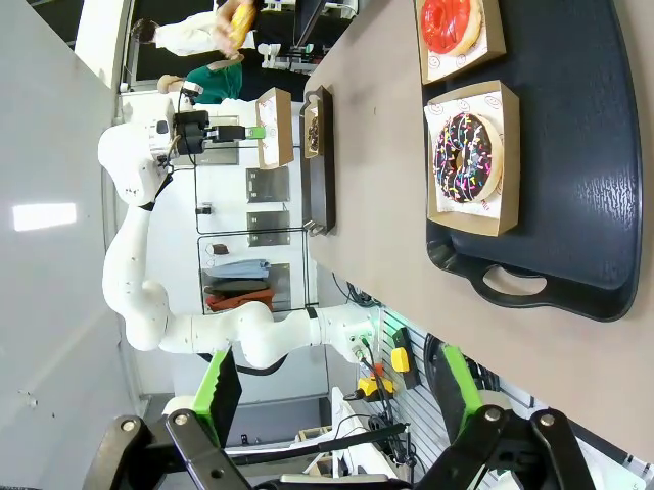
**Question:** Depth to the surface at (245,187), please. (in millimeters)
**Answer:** The surface at (245,187) sits about 4406 millimeters away.

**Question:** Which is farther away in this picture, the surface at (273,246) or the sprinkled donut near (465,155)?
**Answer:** the surface at (273,246)

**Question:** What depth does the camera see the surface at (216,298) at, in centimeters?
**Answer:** Looks like 435.3 centimeters.

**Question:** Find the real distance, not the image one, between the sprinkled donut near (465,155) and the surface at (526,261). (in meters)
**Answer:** They're about 0.119 meters apart.

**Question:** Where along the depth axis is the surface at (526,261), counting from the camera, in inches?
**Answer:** Approximately 12.5 inches.

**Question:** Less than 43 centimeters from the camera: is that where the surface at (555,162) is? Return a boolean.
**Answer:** true

